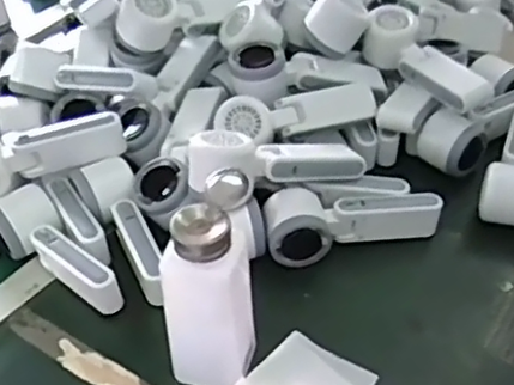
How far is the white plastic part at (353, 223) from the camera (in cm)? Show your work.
Opposite edges: (264, 224), (437, 224)
Real size ~ 16.5 cm
Apparent size = 437 - 264 = 173 px
Focal length ~ 720 px
Distance from the camera = focal length * real size / apparent size = 720 * 16.5 / 173 = 68.7 cm
